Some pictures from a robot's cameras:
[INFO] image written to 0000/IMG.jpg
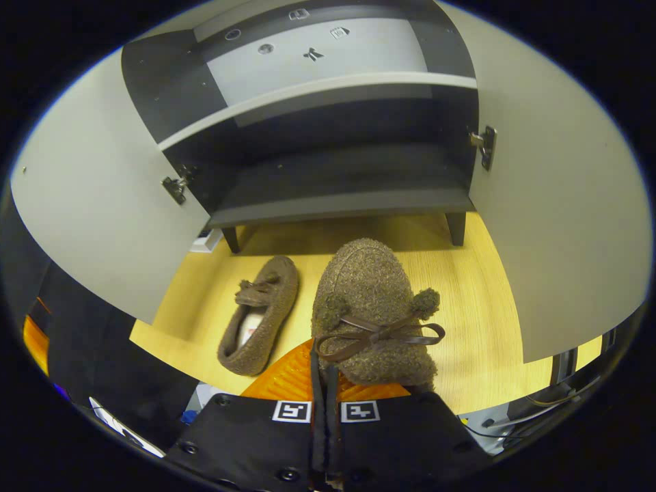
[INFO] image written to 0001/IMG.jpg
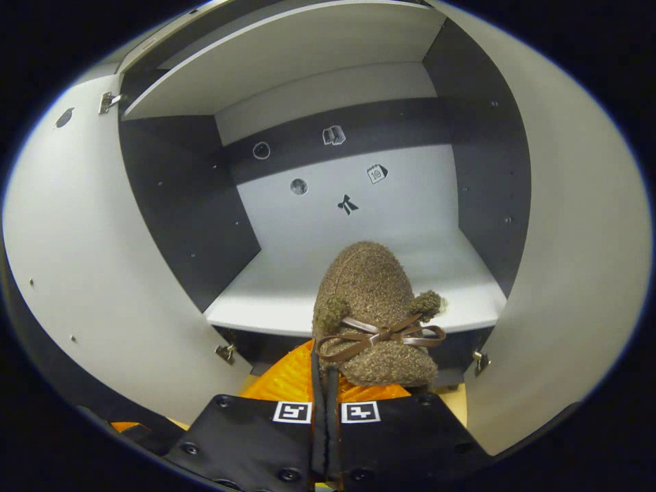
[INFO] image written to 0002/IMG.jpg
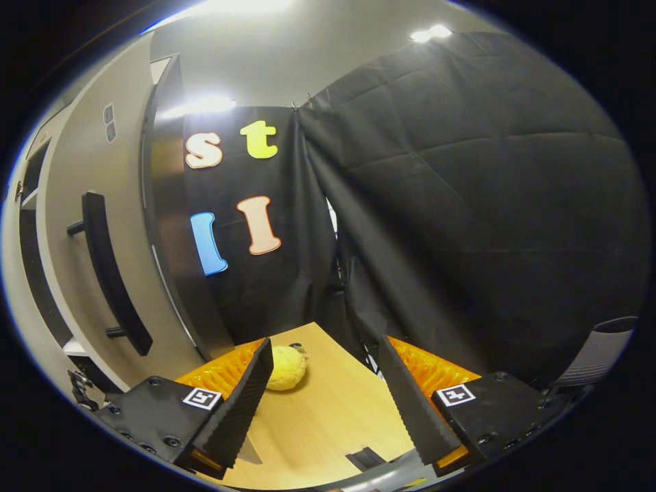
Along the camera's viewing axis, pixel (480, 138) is 444 mm out.
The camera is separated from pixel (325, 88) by 947 mm.
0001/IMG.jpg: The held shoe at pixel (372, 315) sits 121 mm from the camera.
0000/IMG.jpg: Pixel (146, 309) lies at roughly 228 mm from the camera.
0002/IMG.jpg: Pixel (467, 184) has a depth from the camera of 514 mm.
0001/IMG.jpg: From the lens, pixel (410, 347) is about 99 mm away.
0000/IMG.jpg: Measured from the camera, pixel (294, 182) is 394 mm away.
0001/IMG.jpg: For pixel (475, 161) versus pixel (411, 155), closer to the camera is pixel (475, 161).
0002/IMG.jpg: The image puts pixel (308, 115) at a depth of 1108 mm.
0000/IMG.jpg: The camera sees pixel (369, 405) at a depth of 61 mm.
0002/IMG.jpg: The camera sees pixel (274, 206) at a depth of 1113 mm.
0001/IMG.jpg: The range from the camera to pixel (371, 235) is 496 mm.
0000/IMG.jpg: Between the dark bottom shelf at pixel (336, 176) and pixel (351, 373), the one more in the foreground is pixel (351, 373).
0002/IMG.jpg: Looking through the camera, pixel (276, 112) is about 1147 mm away.
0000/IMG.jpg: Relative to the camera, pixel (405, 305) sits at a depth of 125 mm.
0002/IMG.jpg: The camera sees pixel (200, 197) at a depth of 853 mm.
